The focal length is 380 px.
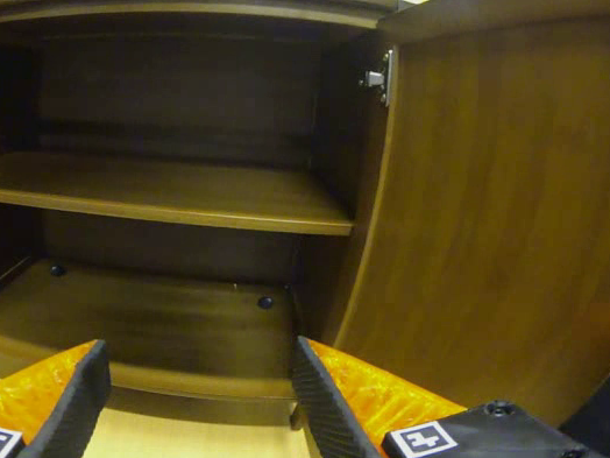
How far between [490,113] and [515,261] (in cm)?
8.8

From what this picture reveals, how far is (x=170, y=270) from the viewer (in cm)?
71.3

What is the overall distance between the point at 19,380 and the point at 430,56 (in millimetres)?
303

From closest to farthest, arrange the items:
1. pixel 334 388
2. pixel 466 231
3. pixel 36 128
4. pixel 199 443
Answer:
pixel 334 388, pixel 466 231, pixel 199 443, pixel 36 128

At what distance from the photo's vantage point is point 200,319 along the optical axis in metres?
0.597

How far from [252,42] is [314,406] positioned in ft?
2.021

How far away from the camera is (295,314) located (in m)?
0.647

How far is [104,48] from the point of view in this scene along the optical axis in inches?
19.91

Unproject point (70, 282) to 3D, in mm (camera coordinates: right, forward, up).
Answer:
(-431, 596, -128)

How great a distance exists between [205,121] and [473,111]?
50.4cm

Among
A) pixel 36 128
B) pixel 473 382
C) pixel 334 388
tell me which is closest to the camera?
pixel 334 388

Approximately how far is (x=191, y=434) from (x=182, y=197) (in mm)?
402

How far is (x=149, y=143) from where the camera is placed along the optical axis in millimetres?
593

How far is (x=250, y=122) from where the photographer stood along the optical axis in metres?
0.615

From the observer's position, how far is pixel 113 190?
1.189 ft

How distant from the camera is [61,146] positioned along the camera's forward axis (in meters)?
0.556

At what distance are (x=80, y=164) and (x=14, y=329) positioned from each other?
316 millimetres

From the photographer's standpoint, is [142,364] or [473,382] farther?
[142,364]

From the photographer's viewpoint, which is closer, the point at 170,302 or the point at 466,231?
the point at 466,231

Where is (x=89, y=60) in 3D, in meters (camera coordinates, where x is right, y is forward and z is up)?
(-0.363, 0.507, 0.337)

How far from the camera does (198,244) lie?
2.298ft

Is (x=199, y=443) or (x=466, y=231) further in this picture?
(x=199, y=443)

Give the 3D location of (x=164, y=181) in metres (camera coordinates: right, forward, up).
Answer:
(-0.168, 0.423, 0.065)
